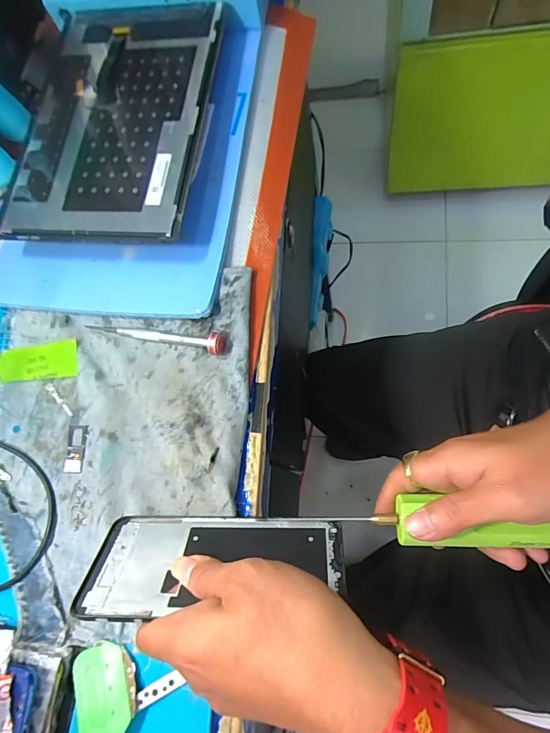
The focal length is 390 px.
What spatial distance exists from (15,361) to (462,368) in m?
0.473

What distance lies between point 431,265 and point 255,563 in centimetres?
133.5

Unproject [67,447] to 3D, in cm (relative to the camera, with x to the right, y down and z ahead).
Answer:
(-16.5, 6.7, 32.2)

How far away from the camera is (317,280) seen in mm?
597

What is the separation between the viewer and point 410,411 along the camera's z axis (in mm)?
518

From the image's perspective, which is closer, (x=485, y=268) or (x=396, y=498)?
(x=396, y=498)

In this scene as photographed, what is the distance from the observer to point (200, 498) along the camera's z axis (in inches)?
11.28

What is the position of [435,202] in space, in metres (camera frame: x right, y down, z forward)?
(0.500, -0.498, 1.239)

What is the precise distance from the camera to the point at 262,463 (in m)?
0.303

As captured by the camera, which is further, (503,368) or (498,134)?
(498,134)

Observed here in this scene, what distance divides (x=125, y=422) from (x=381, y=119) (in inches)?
59.77

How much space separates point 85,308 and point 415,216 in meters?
1.169

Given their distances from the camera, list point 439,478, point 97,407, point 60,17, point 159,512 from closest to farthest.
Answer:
point 439,478, point 159,512, point 97,407, point 60,17

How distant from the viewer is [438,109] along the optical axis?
0.957 m

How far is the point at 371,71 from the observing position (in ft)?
5.318

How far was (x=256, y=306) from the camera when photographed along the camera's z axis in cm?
33.5

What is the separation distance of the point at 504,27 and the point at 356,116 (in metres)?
0.657

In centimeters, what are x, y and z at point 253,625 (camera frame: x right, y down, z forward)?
(-1.0, 12.3, 17.7)

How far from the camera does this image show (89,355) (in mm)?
340

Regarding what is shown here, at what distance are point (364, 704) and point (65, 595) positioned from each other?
232mm

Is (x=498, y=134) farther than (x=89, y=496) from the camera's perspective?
Yes

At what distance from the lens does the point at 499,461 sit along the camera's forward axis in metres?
0.216

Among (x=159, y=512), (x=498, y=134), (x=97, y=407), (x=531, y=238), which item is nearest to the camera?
(x=159, y=512)
